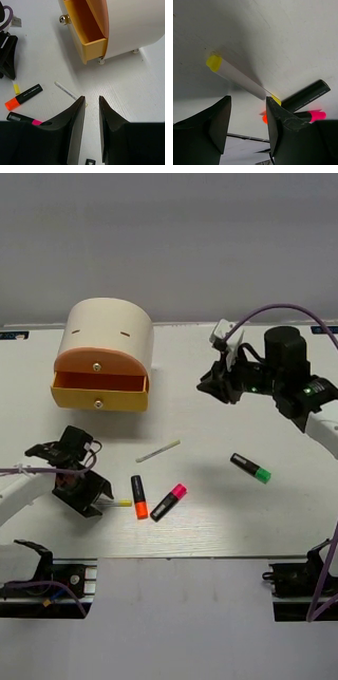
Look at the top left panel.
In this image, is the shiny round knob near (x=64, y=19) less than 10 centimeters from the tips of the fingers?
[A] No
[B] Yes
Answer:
[A]
